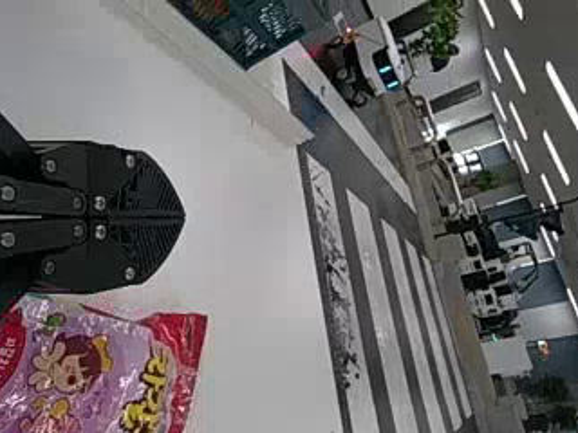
1. Distance from camera: which is greater, the point at (425, 202) or the point at (419, 258)?
point at (425, 202)
2. Say the depth of the point at (488, 201). Use meters. A rough figure will do. Just the number.
13.7
3. I need to know if the point at (430, 237) is closer than 4.4m to the camera.
no
4. I want to know how far the point at (425, 202) is from the point at (419, 258). Use meters. A rough figure will do. Just the number.
1.6
5. So which is further, the point at (210, 143) or the point at (452, 237)?
point at (452, 237)
6. What distance is there between the point at (452, 237) and the point at (488, 201), in meters? A rough figure will do. Just the number.
8.6
